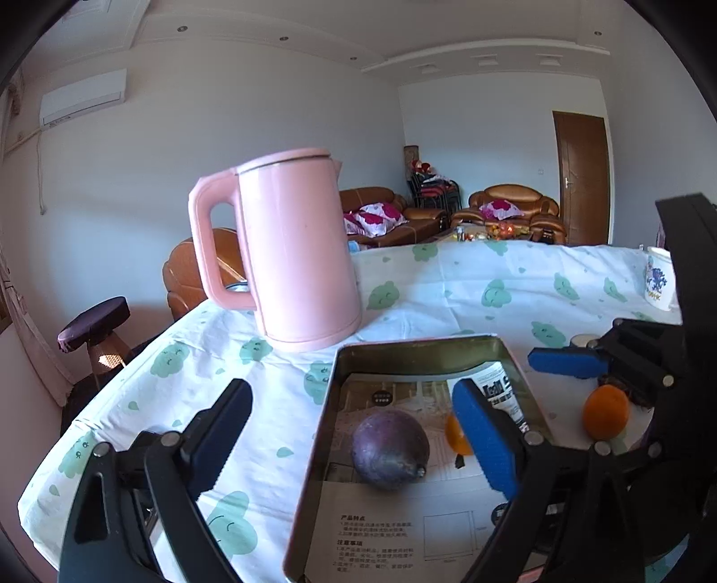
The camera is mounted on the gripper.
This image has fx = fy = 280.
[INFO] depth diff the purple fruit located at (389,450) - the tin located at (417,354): -108 millimeters
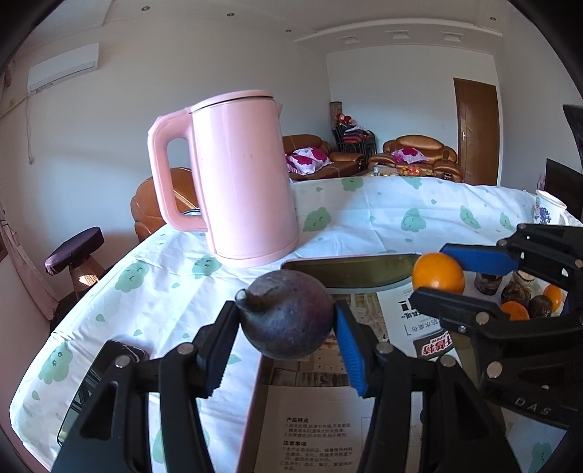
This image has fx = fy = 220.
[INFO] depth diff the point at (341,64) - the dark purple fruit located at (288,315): 3204 millimeters
